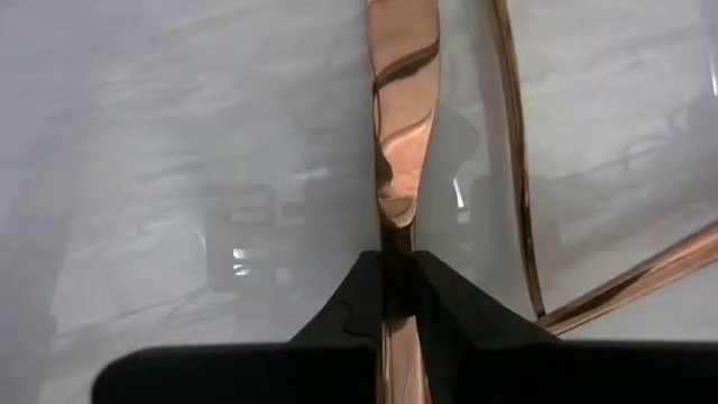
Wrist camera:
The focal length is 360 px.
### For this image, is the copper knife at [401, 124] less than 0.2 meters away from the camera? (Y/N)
Y

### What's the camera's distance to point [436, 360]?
Depth: 0.072 meters.

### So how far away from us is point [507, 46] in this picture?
It's roughly 0.096 meters from the lens.

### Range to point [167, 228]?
0.103 meters, roughly.

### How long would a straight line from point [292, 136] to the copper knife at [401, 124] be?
0.029 meters

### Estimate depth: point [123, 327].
0.108 meters, roughly.

